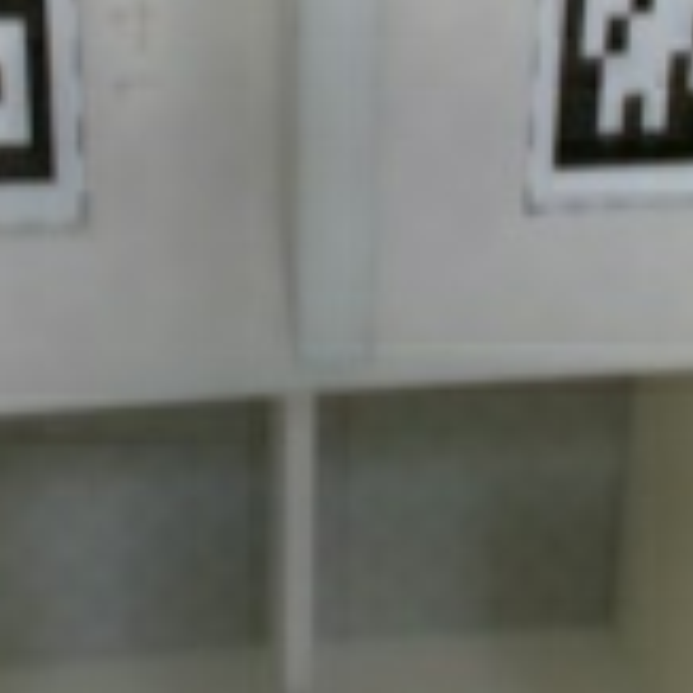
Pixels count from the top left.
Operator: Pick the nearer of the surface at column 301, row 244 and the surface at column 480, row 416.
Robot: It's the surface at column 301, row 244.
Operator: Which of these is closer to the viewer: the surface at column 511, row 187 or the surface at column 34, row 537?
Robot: The surface at column 511, row 187.
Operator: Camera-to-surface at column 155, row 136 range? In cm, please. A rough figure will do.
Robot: About 11 cm from the camera.
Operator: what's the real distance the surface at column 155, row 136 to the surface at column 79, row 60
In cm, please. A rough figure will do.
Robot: It's about 1 cm.
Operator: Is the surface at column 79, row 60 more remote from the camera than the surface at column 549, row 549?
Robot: No
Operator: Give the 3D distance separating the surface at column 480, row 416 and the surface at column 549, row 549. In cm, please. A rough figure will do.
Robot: Roughly 2 cm in a straight line.
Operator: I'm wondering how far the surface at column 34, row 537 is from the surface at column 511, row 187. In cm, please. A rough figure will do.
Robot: Around 10 cm.
